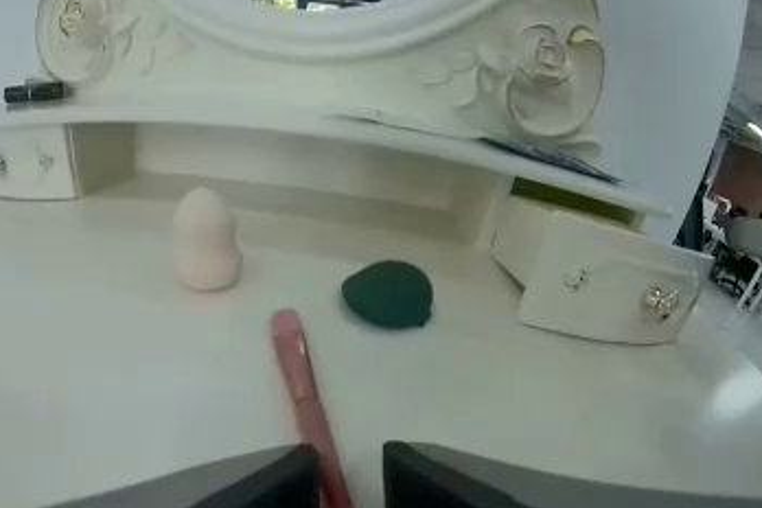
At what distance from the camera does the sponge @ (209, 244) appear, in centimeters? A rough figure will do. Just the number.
17
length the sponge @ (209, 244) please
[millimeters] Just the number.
59
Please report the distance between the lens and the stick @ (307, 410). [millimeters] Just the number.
124
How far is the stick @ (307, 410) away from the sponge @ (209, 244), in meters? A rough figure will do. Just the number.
0.10
